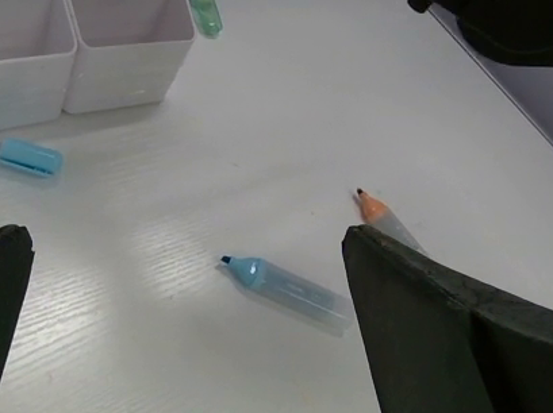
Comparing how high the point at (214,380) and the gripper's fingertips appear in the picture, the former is lower.
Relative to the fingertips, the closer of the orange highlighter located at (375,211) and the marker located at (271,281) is the marker.
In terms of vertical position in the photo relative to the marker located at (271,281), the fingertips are further up.
